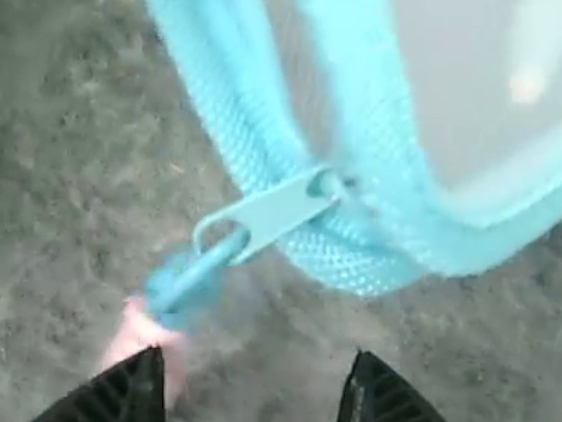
(1) Depth-wise, pixel (427,14) or pixel (188,317): which comes first?
[A] pixel (427,14) [B] pixel (188,317)
Solution: B
(2) what depth is pixel (440,97) at
[A] 0.093 m [B] 0.182 m
Solution: B
(3) How far is it from pixel (440,97) over to pixel (188,317)?
[A] 0.087 m [B] 0.161 m [C] 0.296 m [D] 0.546 m
Solution: A
(4) Give me the direct distance from pixel (427,14) to pixel (274,335).
[A] 0.024 m [B] 0.013 m [C] 0.092 m [D] 0.047 m
Solution: C
(5) Tell me the distance from the viewpoint to pixel (147,107).
[A] 0.084 m [B] 0.167 m [C] 0.118 m [D] 0.060 m
Solution: B
(6) Depth reading at pixel (23,171)?
[A] 0.159 m [B] 0.090 m
Solution: A
(7) depth of pixel (136,121)
[A] 0.241 m [B] 0.114 m [C] 0.078 m [D] 0.166 m
Solution: D
